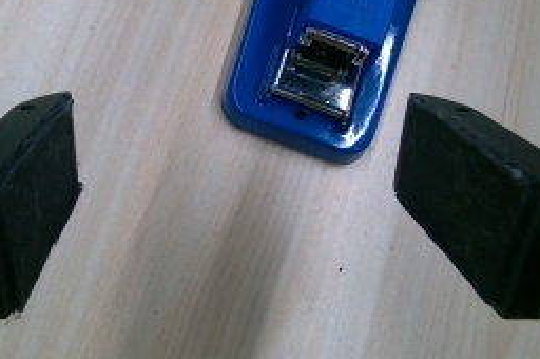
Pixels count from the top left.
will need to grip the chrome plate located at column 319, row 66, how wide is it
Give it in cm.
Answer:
It measures about 2.2 cm.
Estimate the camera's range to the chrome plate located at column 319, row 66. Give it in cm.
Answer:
About 13.8 cm.
